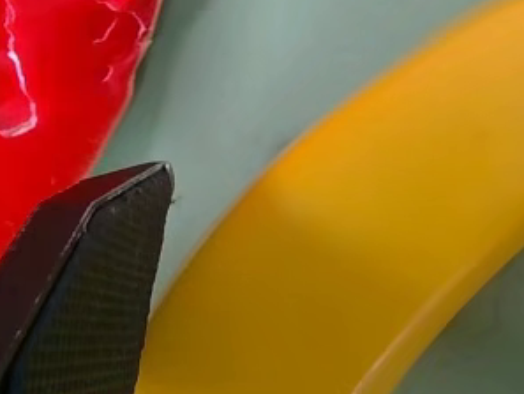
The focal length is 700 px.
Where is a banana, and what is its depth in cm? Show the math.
Location: (307, 303)
Edge pixels: (276, 161), (458, 310)
Span in the image = √((458 - 276)² + (310 - 161)²) = 235 px
Physical span ≈ 3.3 cm
Distance = focal length × physical span / span in the image = 700 × 3.3 / 235 = 9.8 cm
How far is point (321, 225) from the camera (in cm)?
9.6
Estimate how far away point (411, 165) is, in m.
0.097
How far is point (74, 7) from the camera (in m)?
0.115
